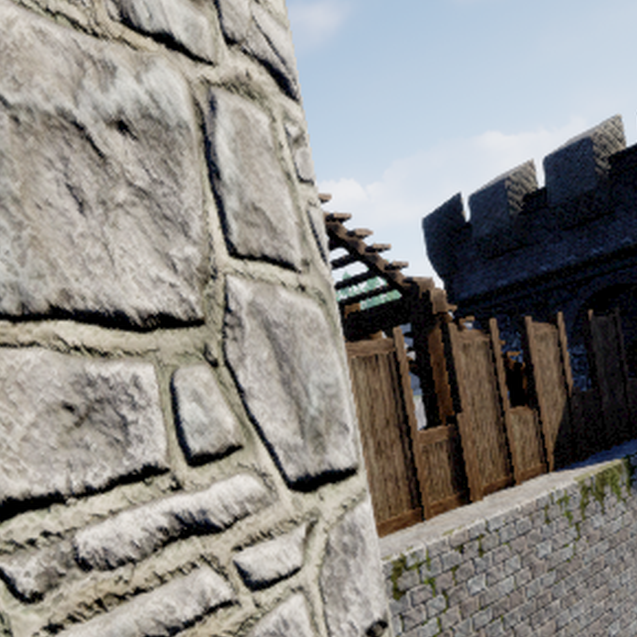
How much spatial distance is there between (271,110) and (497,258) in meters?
19.5

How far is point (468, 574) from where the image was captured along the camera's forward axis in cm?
731

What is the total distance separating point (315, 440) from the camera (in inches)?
99.9

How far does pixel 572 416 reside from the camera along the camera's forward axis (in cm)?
1095

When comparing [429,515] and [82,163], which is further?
[429,515]

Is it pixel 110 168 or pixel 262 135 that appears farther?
pixel 262 135

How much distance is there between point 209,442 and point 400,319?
843 centimetres

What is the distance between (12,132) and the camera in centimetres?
162

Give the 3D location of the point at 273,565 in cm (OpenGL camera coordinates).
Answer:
(-14, -78, -213)

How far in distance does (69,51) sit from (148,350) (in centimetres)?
76

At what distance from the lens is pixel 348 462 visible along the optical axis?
2.73 meters

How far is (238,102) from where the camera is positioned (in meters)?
2.57

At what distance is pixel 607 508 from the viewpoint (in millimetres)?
9882

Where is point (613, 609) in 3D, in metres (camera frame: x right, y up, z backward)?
(3.96, -3.97, -9.53)

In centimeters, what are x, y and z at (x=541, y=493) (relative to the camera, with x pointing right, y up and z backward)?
(268, -218, -876)

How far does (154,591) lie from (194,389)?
59 cm

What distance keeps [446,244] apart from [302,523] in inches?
833

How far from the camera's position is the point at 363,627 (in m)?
2.56

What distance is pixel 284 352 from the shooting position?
8.14ft

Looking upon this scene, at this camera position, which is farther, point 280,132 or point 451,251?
point 451,251

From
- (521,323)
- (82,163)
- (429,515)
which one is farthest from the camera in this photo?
(521,323)

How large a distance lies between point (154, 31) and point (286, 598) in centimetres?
176

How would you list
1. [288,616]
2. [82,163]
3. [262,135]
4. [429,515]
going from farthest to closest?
1. [429,515]
2. [262,135]
3. [288,616]
4. [82,163]
